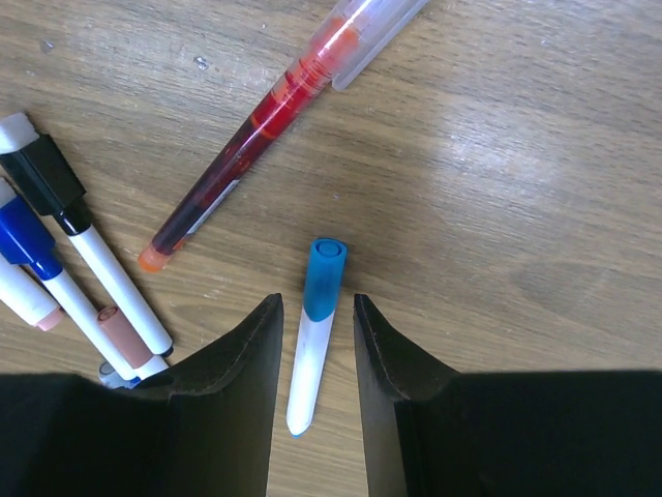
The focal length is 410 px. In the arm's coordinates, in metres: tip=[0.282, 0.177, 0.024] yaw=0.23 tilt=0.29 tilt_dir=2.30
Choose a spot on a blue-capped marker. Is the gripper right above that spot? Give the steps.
Blue-capped marker: pixel (327, 258)
Spot straight below the gripper: (317, 304)
Offset right in the picture ≈ 0.004 m
Offset up in the picture ≈ 0.022 m
Picture right, in the arm's axes = (cos(yaw), sin(yaw)) = (cos(0.23), sin(0.23)) = (0.974, 0.228)
Picture up, in the arm's axes = (-sin(yaw), cos(yaw)) = (-0.228, 0.974)
Move = offset right × picture right + offset up × picture up = 0.004 × (0.974, 0.228) + 0.022 × (-0.228, 0.974) = (-0.001, 0.022) m
New position = tip + move = (0.282, 0.177) + (-0.001, 0.022) = (0.281, 0.199) m
Length of the move = √((-0.001)² + 0.022²) = 0.022 m
Lined up (within 0.02 m)? 0.022 ≥ 0.02, so no
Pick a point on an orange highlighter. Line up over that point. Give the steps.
Orange highlighter: pixel (359, 26)
Spot straight below the gripper: (317, 304)
Offset right in the picture ≈ 0.013 m
Offset up in the picture ≈ 0.090 m
Picture right, in the arm's axes = (cos(yaw), sin(yaw)) = (cos(0.23), sin(0.23)) = (0.974, 0.228)
Picture up, in the arm's axes = (-sin(yaw), cos(yaw)) = (-0.228, 0.974)
Move = offset right × picture right + offset up × picture up = 0.013 × (0.974, 0.228) + 0.090 × (-0.228, 0.974) = (-0.008, 0.091) m
New position = tip + move = (0.282, 0.177) + (-0.008, 0.091) = (0.274, 0.268) m
Length of the move = √((-0.008)² + 0.091²) = 0.091 m
Already lined up (within 0.02 m)? 0.091 ≥ 0.02, so no
